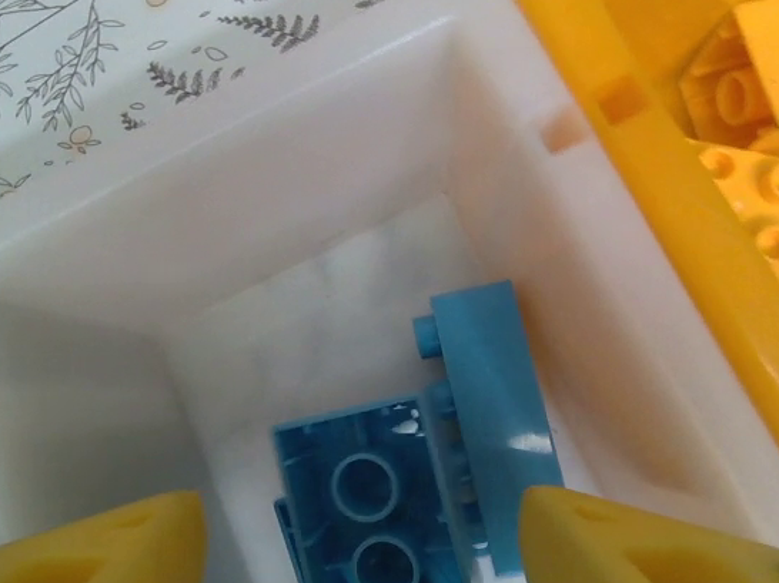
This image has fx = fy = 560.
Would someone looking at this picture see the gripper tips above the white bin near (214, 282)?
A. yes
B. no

B

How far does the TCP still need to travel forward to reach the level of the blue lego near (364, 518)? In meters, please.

0.022 meters

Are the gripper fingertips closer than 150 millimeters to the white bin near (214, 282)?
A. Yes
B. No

A

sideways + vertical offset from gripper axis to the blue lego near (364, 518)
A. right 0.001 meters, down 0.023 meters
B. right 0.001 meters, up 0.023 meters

A

